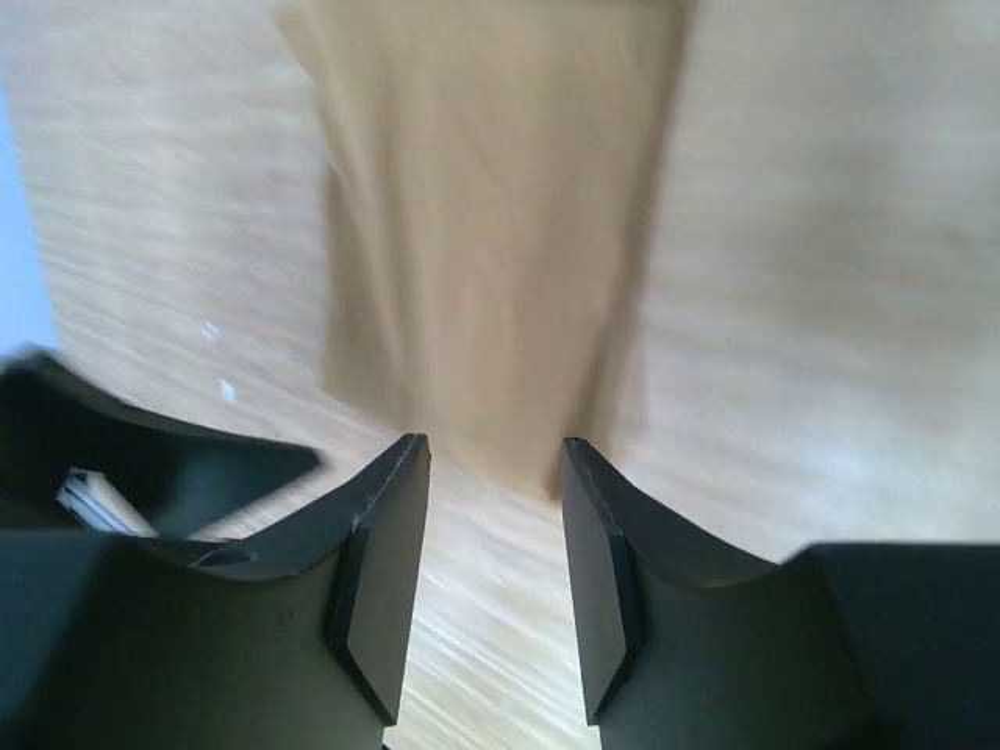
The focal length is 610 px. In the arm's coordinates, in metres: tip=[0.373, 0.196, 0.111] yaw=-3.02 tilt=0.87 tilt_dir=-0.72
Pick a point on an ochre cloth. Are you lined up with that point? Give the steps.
Ochre cloth: pixel (494, 125)
Going straight down, the gripper lands at: (656, 372)
Error right in the image ~ -0.070 m
Error up in the image ~ 0.086 m
Image right, in the arm's axes = (cos(yaw), sin(yaw)) = (cos(-3.02), sin(-3.02)) = (-0.993, -0.121)
Image up, in the arm's axes = (-sin(yaw), cos(yaw)) = (0.121, -0.993)
Move = error right * image right + error up * image up = -0.070 * (-0.993, -0.121) + 0.086 * (0.121, -0.993) = (0.080, -0.077) m
Goal = tip + move = (0.373, 0.196) + (0.080, -0.077) = (0.453, 0.119) m
Length of the move = sqrt(0.080**2 + (-0.077)**2) = 0.111 m
Lined up (within 0.02 m)? 0.111 >= 0.02, so no
